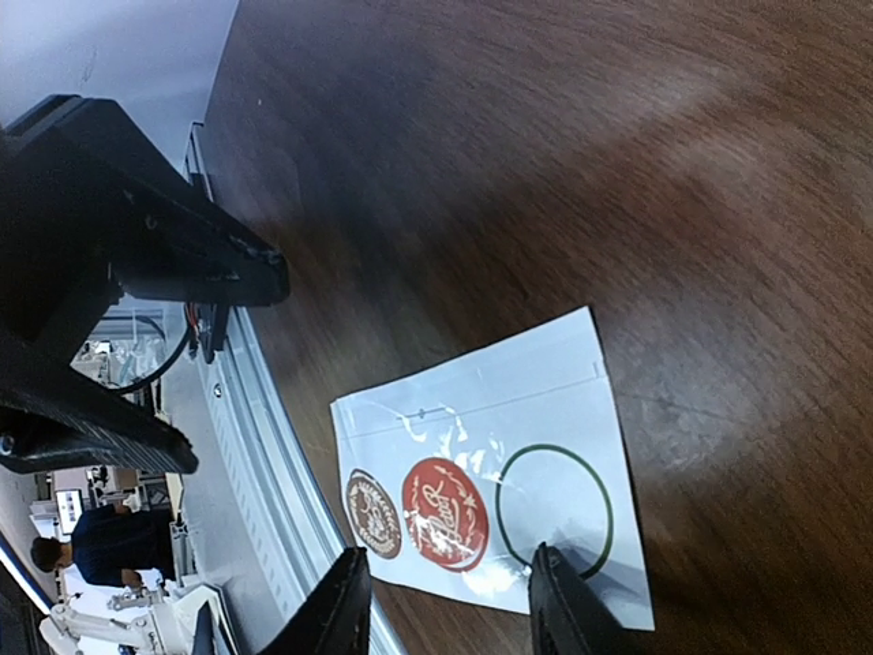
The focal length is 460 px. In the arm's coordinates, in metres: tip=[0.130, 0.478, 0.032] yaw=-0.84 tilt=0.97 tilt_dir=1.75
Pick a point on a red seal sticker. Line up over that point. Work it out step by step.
Red seal sticker: pixel (444, 508)
Where the gripper would land: (500, 552)
Offset right in the image: about -0.022 m
Offset up in the image: about 0.006 m
Image right, in the arm's axes = (cos(yaw), sin(yaw)) = (cos(-0.84), sin(-0.84)) = (0.667, -0.745)
Image up, in the arm's axes = (-sin(yaw), cos(yaw)) = (0.745, 0.667)
Move = offset right * image right + offset up * image up = -0.022 * (0.667, -0.745) + 0.006 * (0.745, 0.667) = (-0.010, 0.020) m
Target = tip + move = (0.130, 0.478) + (-0.010, 0.020) = (0.120, 0.498) m
Distance to move = sqrt((-0.010)^2 + 0.020^2) = 0.022 m
Lined up already (within 0.02 m)? 0.022 >= 0.02, so no
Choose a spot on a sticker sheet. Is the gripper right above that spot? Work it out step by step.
Sticker sheet: pixel (486, 456)
Where the gripper would land: (500, 552)
Offset right in the image: about -0.006 m
Offset up in the image: about 0.024 m
Image right, in the arm's axes = (cos(yaw), sin(yaw)) = (cos(-0.84), sin(-0.84)) = (0.667, -0.745)
Image up, in the arm's axes = (-sin(yaw), cos(yaw)) = (0.745, 0.667)
Move = offset right * image right + offset up * image up = -0.006 * (0.667, -0.745) + 0.024 * (0.745, 0.667) = (0.014, 0.020) m
Target = tip + move = (0.130, 0.478) + (0.014, 0.020) = (0.144, 0.498) m
Distance to move = sqrt(0.014^2 + 0.020^2) = 0.024 m
Lined up (within 0.02 m)? 0.024 >= 0.02, so no
